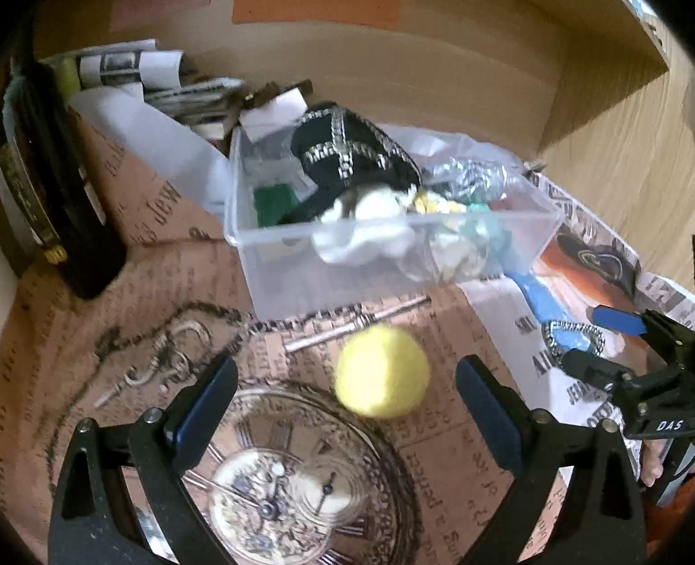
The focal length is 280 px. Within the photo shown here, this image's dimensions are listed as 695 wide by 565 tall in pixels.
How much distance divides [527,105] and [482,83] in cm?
10.6

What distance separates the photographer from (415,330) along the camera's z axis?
176 millimetres

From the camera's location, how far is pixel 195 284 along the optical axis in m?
0.182

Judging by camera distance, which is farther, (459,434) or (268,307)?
(268,307)

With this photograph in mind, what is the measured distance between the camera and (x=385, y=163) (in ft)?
0.516

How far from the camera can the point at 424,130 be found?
257 millimetres

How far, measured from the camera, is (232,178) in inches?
5.55

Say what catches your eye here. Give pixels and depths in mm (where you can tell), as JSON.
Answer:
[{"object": "clear plastic bin", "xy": [302, 269]}, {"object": "dark box", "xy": [44, 187]}, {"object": "yellow soft ball", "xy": [382, 370], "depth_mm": 120}, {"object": "metal rod", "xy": [356, 325]}]

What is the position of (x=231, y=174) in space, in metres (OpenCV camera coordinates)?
(-0.069, -0.064, 0.145)

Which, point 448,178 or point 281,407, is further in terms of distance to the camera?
point 448,178

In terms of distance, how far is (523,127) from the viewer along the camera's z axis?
14.14 inches

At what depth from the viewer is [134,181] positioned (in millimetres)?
157

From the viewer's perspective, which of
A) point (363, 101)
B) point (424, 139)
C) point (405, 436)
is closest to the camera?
point (405, 436)

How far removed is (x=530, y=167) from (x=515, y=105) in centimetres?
12.3

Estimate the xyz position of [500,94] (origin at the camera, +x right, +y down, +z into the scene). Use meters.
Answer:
(0.243, -0.298, 0.315)

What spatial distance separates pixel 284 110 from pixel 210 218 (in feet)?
0.488

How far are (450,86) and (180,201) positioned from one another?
0.377 meters

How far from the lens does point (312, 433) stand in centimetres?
12.5
